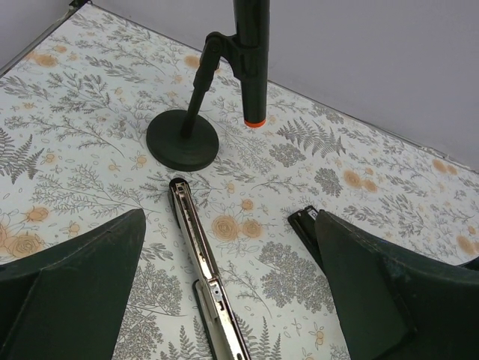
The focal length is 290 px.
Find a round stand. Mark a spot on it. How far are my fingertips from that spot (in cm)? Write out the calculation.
Where the fingertips would meet: pixel (230, 218), depth ≈ 14.9 cm
Round stand: pixel (191, 154), depth ≈ 44.7 cm
Forward = object depth − fingertip depth = 44.7 − 14.9 = 29.8 cm
Right of the fingertips ≈ -6.2 cm
Down from the fingertips ≈ -6.1 cm
Total distance = √(forward² + right² + down²) = √(29.8² + (-6.2)² + (-6.1)²) = 31.0 cm
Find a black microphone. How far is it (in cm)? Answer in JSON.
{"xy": [251, 13], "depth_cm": 28.8}
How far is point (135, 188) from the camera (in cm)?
40.3
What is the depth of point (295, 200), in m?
0.49
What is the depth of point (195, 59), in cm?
59.5
